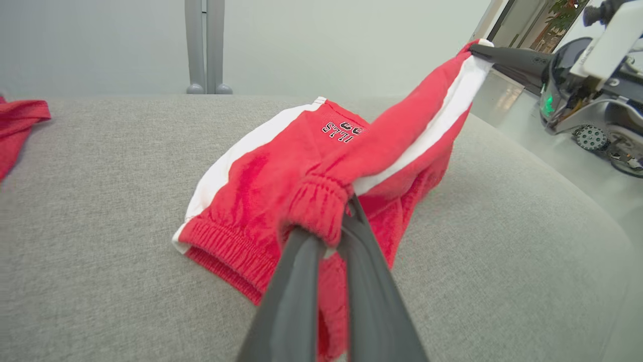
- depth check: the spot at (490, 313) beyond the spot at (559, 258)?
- No
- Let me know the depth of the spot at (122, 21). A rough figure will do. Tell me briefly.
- 18 inches, roughly.
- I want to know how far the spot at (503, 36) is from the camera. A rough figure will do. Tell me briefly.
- That's 145 inches.
